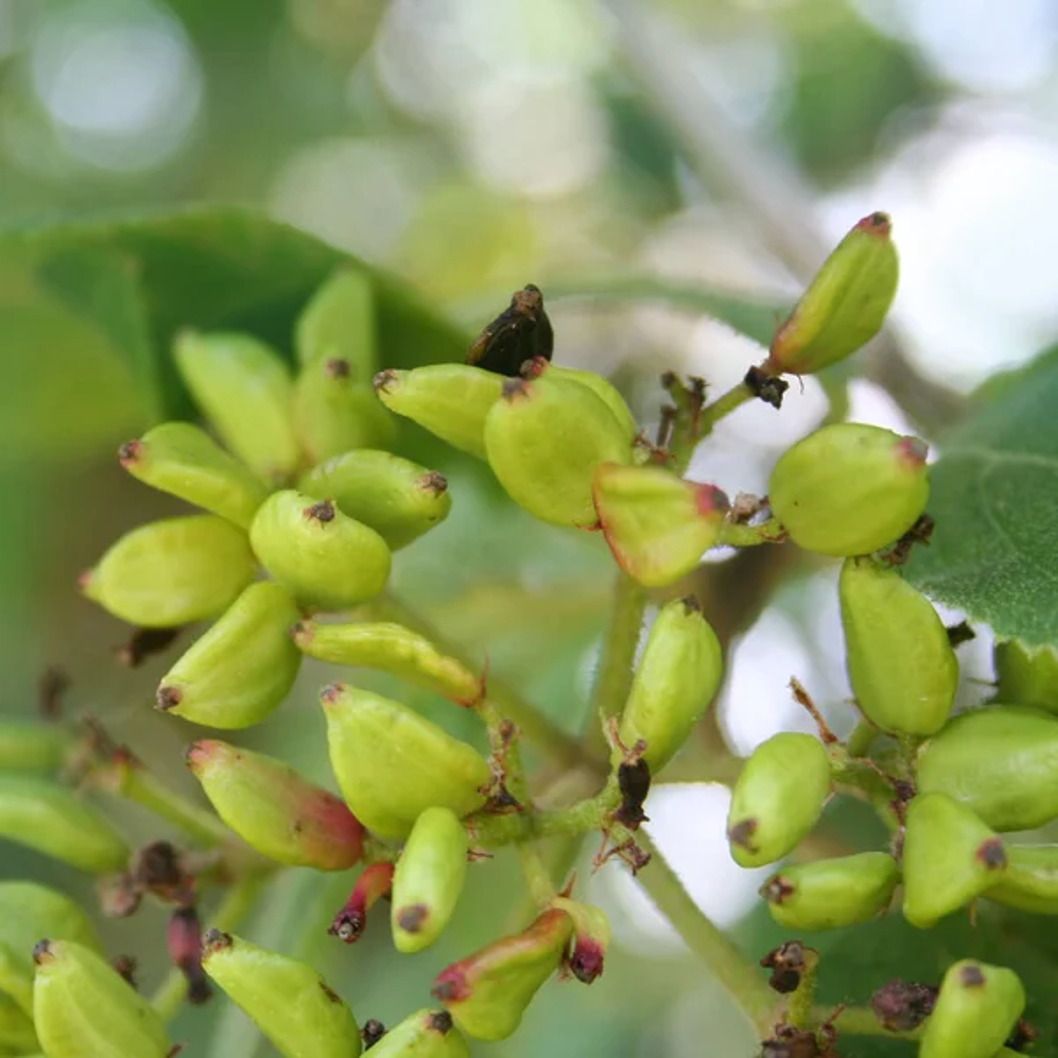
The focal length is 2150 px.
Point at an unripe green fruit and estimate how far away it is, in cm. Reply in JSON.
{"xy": [388, 655], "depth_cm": 9.1}
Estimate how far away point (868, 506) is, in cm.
8.8
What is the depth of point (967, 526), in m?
0.103
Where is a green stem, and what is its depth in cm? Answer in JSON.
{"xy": [496, 692], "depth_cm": 10.3}
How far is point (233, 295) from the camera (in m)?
0.124
